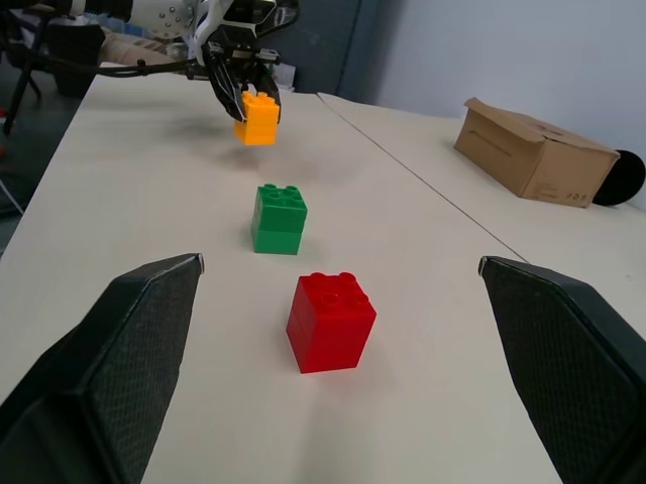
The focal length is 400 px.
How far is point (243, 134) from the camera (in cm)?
36.5
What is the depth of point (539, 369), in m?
0.07
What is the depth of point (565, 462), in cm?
6.7
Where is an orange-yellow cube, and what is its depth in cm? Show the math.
Pixel: (258, 130)
Endpoints: (254, 144), (260, 93)
Size in pixels = √((260 − 254)² + (144 − 93)²) = 51 px
Real size ≈ 4.6 cm
Distance from the camera = focal length × real size ÷ size in pixels = 400 × 4.6 ÷ 51 = 36.1 cm
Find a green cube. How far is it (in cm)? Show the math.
Pixel: (281, 211)
Endpoints: (276, 253), (282, 189)
Size in pixels = √((282 − 276)² + (253 − 189)²) = 64 px
Real size ≈ 4.6 cm
Distance from the camera = focal length × real size ÷ size in pixels = 400 × 4.6 ÷ 64 = 28.7 cm
